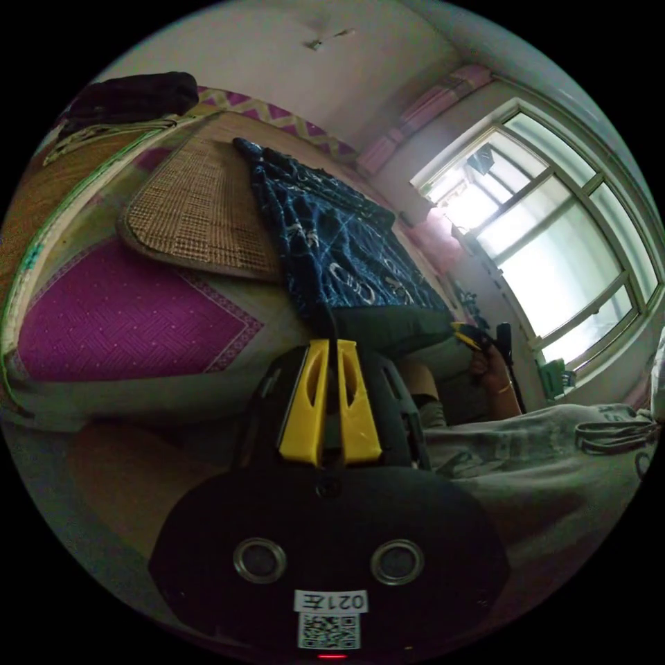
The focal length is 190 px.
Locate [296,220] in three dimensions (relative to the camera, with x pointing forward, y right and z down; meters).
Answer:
(0.323, -0.075, -0.224)

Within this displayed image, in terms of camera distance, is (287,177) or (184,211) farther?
(287,177)

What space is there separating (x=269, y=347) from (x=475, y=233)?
213.0 centimetres

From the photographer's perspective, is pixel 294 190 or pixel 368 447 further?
pixel 294 190

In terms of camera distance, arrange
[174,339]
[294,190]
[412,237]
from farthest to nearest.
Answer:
[412,237] → [294,190] → [174,339]

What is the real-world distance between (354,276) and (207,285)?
27.5cm

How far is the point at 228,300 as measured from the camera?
0.21 m

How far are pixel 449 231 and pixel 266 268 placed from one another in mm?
1456

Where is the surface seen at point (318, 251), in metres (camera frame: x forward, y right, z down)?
(0.352, -0.034, -0.171)

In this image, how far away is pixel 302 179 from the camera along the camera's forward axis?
47.6cm

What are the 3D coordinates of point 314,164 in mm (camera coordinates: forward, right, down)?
(843, -129, -999)

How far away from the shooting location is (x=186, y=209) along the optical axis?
200 mm

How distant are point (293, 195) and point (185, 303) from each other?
15.30 inches

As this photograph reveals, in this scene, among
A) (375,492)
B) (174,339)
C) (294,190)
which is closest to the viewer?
(375,492)

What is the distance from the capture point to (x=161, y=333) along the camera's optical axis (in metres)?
0.14

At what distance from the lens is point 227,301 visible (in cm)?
20.5

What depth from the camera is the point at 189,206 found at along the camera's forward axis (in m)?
0.21

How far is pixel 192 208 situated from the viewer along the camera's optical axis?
0.21 meters

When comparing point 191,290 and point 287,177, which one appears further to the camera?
point 287,177

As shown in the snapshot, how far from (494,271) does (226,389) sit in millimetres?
1974

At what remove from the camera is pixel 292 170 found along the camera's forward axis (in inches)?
17.89

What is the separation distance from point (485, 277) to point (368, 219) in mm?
1338

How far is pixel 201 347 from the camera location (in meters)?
0.17
